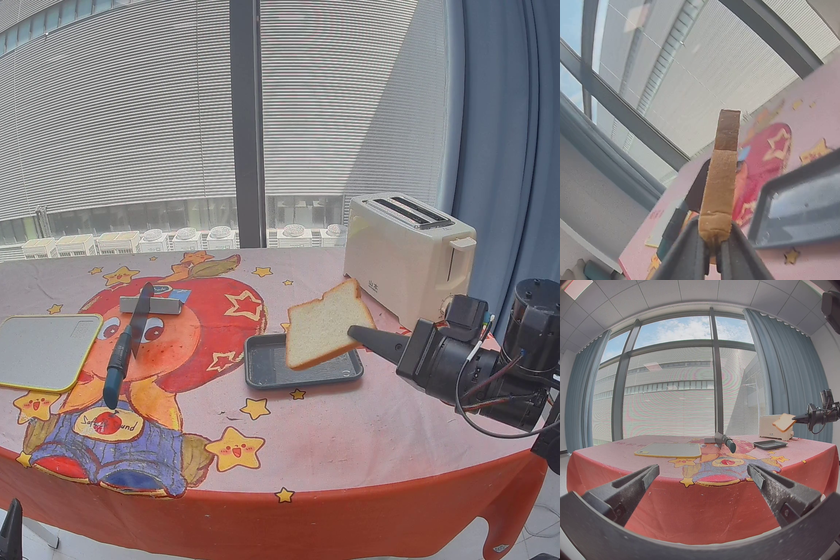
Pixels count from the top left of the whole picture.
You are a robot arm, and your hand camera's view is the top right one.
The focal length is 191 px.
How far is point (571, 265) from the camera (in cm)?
237.9
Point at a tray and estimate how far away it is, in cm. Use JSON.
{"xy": [818, 197], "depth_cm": 18.8}
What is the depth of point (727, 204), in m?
0.078
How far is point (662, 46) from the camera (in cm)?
110.6
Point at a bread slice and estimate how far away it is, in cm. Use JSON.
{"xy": [720, 176], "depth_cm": 8.7}
